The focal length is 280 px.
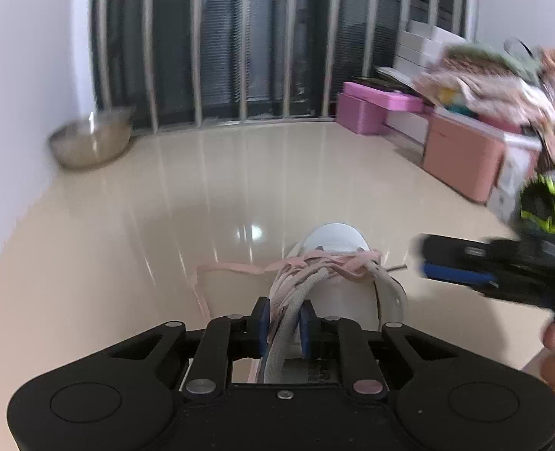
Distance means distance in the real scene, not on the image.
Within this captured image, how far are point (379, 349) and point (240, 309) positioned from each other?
190mm

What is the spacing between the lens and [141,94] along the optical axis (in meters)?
0.671

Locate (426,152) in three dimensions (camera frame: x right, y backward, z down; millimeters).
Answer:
(318, -536, -161)

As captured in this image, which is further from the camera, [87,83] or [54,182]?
[87,83]

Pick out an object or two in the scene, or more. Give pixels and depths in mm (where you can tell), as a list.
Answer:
- pale grey tongue (297, 301)
- salmon box (461, 160): 446 mm
- metal bowl (91, 141): 501 mm
- white shoe (335, 240)

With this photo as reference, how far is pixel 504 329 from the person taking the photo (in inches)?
8.51

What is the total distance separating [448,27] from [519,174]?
0.782 m

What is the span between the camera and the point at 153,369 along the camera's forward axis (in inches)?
2.40

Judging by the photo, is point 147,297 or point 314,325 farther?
point 147,297

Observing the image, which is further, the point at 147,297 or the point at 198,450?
the point at 147,297

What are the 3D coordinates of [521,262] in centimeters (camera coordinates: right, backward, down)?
(13.8, -11.5, 2.0)

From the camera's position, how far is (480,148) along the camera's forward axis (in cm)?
39.7

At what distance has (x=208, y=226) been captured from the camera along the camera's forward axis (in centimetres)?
36.3

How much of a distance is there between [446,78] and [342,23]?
410 millimetres

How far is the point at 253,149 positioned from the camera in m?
0.607

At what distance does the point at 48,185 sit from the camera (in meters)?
0.492

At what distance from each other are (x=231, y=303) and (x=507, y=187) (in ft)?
1.603

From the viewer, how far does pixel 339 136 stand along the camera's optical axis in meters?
0.702
